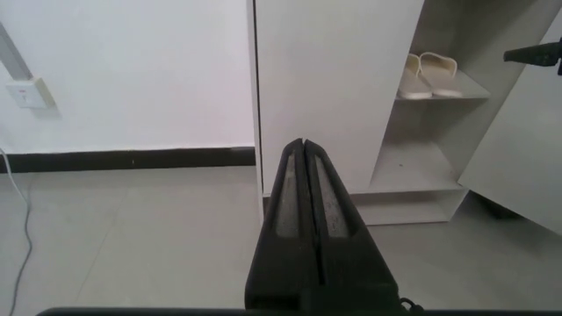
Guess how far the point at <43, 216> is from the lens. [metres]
0.722 m
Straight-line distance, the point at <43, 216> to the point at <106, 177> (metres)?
0.168 m
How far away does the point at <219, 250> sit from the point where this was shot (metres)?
0.667 m
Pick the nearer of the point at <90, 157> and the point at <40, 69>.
the point at <40, 69>
